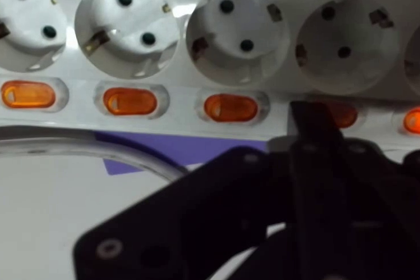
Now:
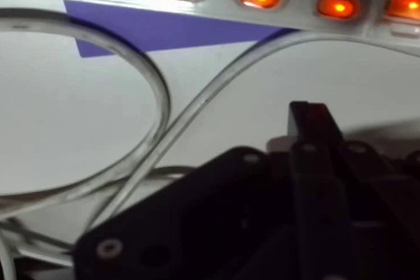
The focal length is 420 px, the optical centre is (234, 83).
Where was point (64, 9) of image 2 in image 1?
[87, 125]
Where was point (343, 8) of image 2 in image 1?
out of view
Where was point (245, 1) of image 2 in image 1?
hidden
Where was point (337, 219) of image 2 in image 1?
on the gripper
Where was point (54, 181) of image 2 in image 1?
out of view
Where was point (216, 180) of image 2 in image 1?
on the gripper
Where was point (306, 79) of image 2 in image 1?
hidden
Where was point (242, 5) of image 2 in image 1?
hidden
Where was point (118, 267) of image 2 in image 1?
on the gripper
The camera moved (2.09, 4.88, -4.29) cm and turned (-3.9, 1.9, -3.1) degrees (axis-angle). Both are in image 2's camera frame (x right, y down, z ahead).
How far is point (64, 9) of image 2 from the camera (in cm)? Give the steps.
In image 1: (87, 125)
Lens distortion: small
With the camera's turn undone = (87, 125) rotated by (3.9, -1.9, 3.1) degrees = (70, 88)
Shift in y = 88 - 9 = 79 px
Pixels from centre = 88 - 83 = 5 px
Depth = (focal length * move down - pixels from centre * move ahead) / shift = (420 * 4.88 - 5 * (-4.29)) / 79 = (2049.6 - (-21.45)) / 79 = 2071.05 / 79 = 26.2 cm
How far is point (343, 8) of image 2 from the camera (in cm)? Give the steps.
In image 1: out of view, so can't triangulate
Depth: about 22.4 cm
